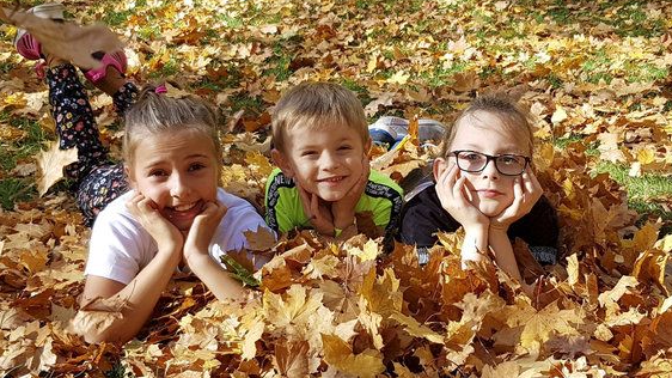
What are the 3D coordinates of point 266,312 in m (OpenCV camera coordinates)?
(-0.22, 0.38, 2.43)

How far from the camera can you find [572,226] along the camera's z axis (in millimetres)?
3111

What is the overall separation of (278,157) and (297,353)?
972mm

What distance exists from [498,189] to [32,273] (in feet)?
6.02

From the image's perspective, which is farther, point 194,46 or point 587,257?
point 194,46

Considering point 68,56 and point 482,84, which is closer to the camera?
point 68,56

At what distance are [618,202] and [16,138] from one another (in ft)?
11.2

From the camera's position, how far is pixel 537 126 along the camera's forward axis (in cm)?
452

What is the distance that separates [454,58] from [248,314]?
4.05 m

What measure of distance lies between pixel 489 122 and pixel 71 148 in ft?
7.50

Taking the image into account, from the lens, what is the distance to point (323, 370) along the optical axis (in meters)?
2.27

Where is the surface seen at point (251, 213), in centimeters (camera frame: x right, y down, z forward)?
(-32, 9, 299)

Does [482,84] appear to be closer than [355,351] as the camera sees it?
No

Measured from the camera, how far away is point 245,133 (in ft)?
15.5

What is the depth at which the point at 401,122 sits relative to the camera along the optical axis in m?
4.46

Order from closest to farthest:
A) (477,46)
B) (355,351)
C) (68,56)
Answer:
(68,56) < (355,351) < (477,46)

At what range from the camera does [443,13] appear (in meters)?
7.60

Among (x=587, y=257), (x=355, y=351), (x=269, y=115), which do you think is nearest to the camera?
(x=355, y=351)

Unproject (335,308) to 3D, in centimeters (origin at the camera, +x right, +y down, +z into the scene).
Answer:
(0, 37, 242)

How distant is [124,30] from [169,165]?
4.60 m

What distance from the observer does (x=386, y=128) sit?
4304mm

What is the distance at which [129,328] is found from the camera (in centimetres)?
260

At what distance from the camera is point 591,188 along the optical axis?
11.6 ft
